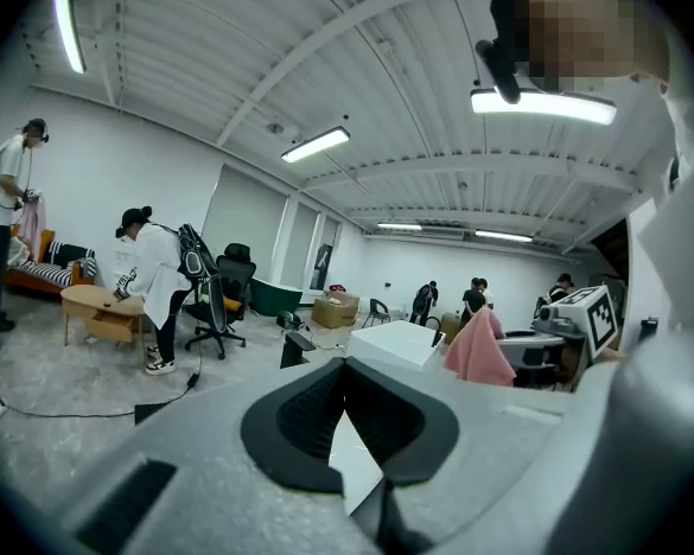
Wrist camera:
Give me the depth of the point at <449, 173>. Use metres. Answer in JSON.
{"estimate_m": 2.30}
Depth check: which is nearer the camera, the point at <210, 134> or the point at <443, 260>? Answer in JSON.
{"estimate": "point at <210, 134>"}
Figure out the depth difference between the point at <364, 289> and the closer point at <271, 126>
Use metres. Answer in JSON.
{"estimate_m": 4.21}
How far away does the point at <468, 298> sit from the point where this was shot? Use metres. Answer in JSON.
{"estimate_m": 2.98}
